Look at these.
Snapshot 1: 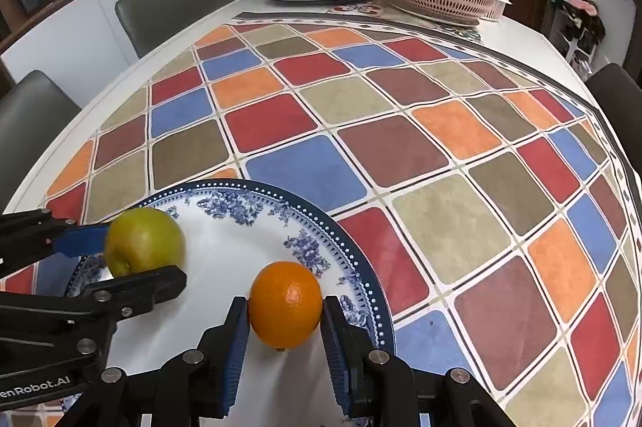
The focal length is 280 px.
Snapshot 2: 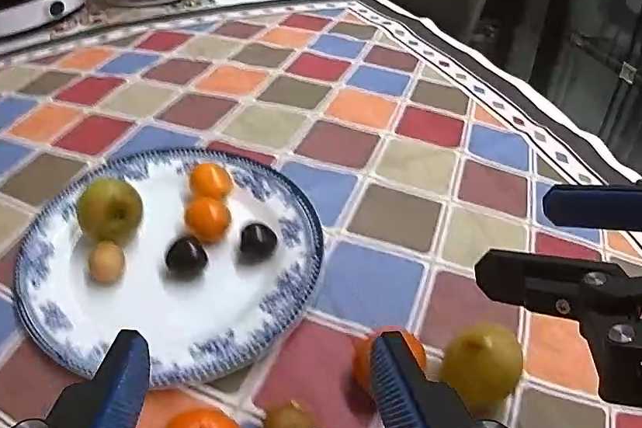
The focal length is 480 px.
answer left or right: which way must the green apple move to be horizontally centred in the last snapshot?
Right.
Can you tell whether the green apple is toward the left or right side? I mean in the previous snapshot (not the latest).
Left.
